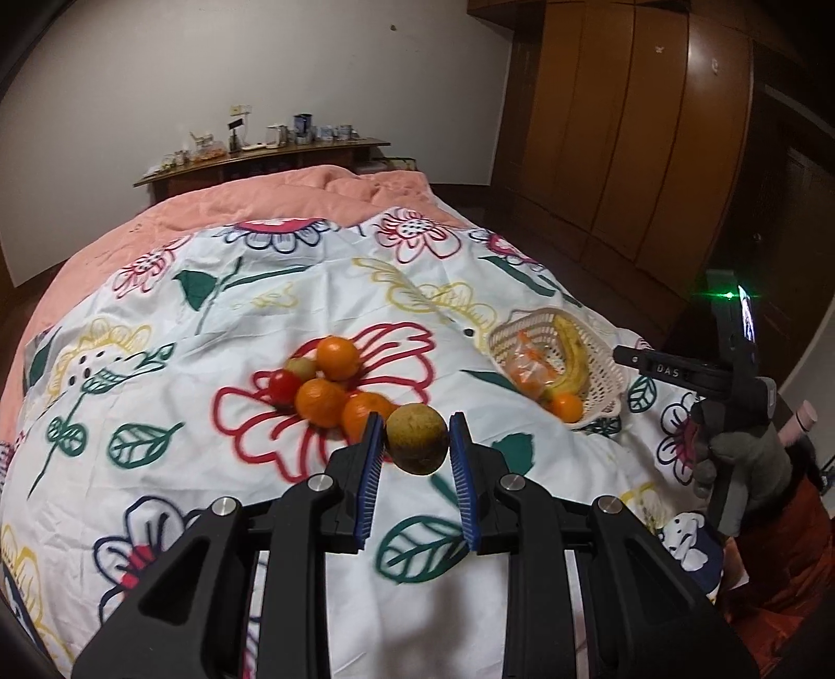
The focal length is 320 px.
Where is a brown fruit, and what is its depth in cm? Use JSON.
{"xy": [418, 438], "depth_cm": 11.4}
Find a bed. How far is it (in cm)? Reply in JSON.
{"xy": [157, 323], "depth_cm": 39.7}
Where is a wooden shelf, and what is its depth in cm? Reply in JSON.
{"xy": [261, 155], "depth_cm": 180.5}
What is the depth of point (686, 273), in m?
1.220
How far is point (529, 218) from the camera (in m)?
2.262
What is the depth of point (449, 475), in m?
0.194
